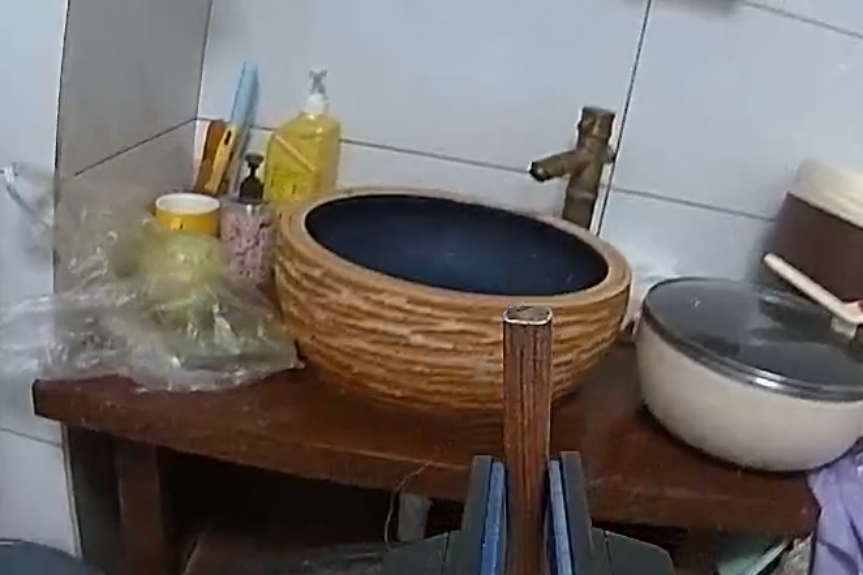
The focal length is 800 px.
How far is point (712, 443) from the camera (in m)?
0.781
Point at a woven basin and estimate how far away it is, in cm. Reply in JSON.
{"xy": [451, 295], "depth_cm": 70.7}
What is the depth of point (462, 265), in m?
1.000
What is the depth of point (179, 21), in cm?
91.2
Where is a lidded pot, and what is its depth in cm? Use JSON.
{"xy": [761, 373], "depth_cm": 73.9}
